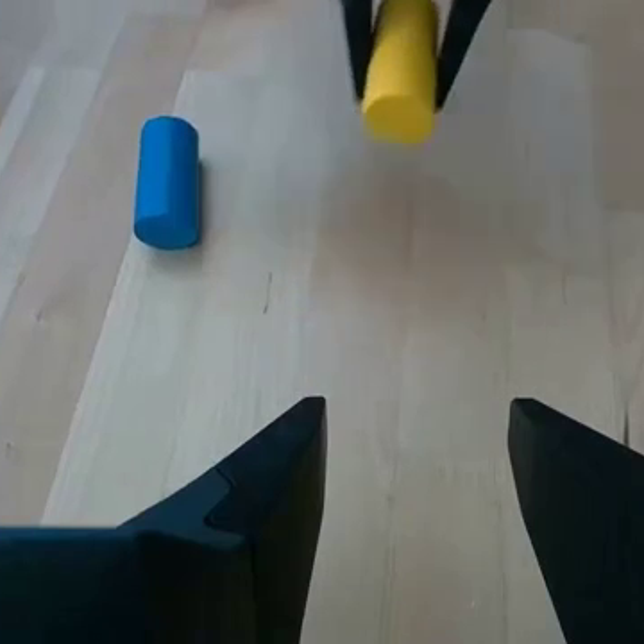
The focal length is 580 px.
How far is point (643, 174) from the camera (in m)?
0.30
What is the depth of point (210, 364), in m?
0.26
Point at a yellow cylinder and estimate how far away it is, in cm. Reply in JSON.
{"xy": [399, 99], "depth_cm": 22.7}
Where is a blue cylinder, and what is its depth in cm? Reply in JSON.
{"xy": [169, 224], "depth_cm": 26.6}
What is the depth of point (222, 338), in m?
0.27
